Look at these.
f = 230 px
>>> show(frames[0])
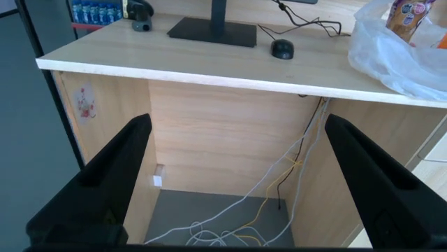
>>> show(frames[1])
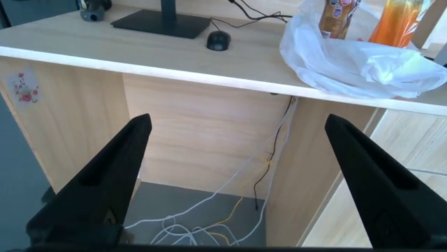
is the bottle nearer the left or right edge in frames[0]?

left

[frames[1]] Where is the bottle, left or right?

right

